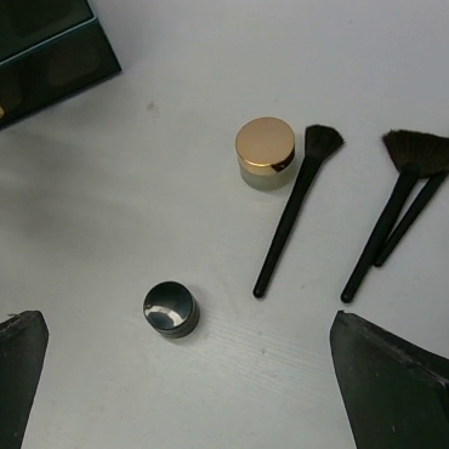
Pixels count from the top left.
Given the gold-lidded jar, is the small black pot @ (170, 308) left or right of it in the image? left
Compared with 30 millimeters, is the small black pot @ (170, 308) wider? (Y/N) Y
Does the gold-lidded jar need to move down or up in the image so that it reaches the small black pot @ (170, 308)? down
